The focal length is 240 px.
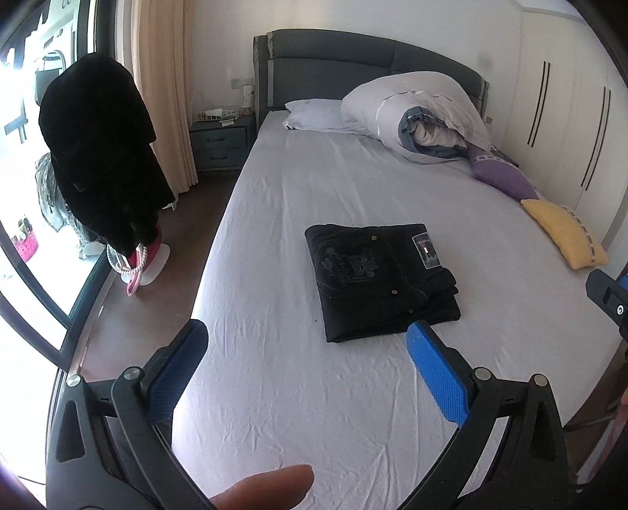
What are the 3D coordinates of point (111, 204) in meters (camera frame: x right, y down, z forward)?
(-0.745, -0.189, 0.667)

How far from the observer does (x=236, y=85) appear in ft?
5.149

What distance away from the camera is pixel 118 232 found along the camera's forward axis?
0.736 metres

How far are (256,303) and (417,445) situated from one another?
357mm

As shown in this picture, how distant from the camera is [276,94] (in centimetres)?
153.9

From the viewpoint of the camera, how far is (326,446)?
0.247 m

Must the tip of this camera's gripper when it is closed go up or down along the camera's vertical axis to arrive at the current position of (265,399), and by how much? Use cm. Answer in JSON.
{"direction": "down", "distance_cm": 16.9}

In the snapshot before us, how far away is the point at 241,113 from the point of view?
1681 millimetres

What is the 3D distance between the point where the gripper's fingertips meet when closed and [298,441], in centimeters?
24.6

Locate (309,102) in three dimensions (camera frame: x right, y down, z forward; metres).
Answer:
(-0.003, -1.022, 1.388)

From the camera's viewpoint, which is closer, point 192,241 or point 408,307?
point 408,307

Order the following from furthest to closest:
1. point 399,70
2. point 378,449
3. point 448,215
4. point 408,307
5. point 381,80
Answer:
point 399,70, point 381,80, point 448,215, point 408,307, point 378,449

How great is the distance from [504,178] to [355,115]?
2.604ft

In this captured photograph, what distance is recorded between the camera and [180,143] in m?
1.461

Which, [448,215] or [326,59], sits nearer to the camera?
[448,215]

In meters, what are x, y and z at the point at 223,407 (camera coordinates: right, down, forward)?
(-0.123, 0.217, 0.277)

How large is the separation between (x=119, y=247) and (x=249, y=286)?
755 mm

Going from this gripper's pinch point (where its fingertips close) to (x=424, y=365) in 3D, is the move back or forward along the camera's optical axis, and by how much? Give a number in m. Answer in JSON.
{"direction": "back", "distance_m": 0.038}

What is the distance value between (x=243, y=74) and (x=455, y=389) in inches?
85.21

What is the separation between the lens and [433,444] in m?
0.236

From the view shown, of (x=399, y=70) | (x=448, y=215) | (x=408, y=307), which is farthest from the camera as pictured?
(x=399, y=70)

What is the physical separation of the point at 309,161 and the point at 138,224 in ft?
2.419

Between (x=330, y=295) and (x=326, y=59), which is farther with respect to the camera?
(x=326, y=59)

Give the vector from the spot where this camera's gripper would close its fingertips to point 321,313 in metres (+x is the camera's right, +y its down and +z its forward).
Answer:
(0.020, 0.065, 0.273)

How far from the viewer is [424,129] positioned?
83.8 centimetres

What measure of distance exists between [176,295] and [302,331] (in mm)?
1108

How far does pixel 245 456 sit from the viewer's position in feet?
0.744
